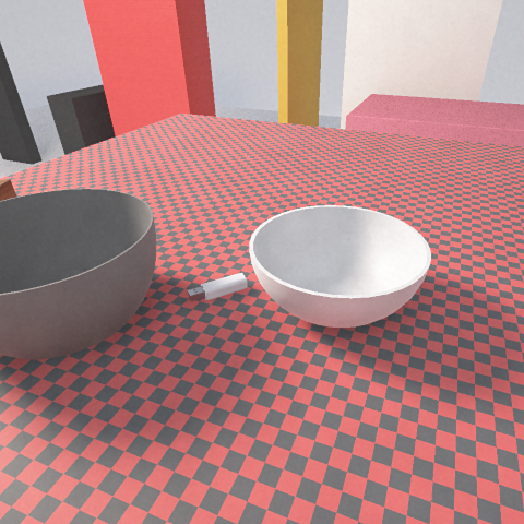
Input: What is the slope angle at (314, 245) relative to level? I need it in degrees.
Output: 54
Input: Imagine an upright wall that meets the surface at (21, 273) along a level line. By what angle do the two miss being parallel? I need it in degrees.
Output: 30
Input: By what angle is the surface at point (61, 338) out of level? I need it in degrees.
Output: 68
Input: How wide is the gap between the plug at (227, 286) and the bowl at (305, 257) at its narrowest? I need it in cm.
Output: 2.2
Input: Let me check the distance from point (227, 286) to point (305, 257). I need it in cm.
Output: 7.6
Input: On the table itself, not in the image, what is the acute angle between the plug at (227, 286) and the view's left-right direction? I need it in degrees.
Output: 25
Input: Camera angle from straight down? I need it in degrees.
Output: 57
